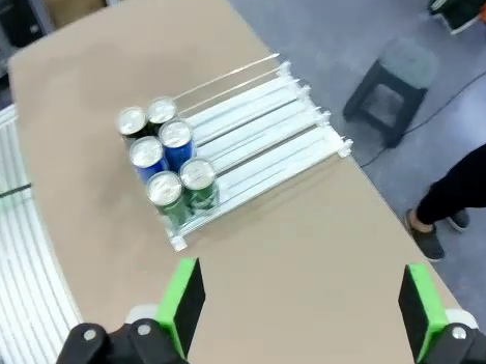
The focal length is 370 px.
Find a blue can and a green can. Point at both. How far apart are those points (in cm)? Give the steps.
Blue can: pixel (175, 135), depth ≈ 55.7 cm
Green can: pixel (198, 174), depth ≈ 53.5 cm
Gap across the image ≈ 7.4 cm
Depth gap = 55.7 - 53.5 = 2.2 cm
Total distance = sqrt(gap across the image^2 + depth gap^2) = sqrt(7.4^2 + 2.2^2) = 7.7 cm
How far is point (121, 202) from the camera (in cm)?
64.0
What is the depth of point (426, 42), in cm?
221.2
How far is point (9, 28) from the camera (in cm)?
151.1
